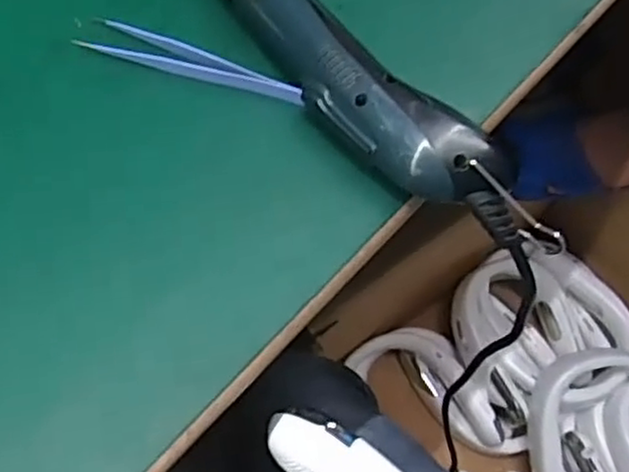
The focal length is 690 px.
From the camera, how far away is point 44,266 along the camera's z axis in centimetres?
33.3

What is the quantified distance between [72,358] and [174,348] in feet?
0.161

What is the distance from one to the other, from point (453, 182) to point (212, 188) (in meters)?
0.121

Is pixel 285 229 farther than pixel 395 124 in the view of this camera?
Yes

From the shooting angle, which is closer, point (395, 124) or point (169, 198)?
point (395, 124)

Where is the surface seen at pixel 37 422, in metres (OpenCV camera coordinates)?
(-0.132, 0.088, 0.321)

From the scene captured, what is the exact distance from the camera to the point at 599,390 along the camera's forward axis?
3.357 ft

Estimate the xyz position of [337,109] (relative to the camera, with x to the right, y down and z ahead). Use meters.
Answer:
(0.010, -0.059, 0.320)

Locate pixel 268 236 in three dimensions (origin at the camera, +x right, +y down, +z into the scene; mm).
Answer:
(-23, 0, 346)

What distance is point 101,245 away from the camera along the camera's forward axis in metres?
0.342

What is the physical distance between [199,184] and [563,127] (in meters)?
0.622

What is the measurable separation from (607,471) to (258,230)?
81.6cm

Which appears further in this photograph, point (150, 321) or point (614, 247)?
point (614, 247)

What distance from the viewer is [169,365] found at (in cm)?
33.8

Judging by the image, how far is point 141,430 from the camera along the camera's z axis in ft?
1.085

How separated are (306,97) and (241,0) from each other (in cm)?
6.7

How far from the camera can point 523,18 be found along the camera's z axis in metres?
0.418

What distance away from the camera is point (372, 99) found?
0.311 m

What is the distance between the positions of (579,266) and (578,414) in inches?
8.35

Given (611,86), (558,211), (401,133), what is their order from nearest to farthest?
(401,133), (611,86), (558,211)

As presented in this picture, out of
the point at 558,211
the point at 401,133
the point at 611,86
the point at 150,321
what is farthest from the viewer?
the point at 558,211

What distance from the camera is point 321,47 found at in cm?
32.5

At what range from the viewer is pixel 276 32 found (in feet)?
1.117
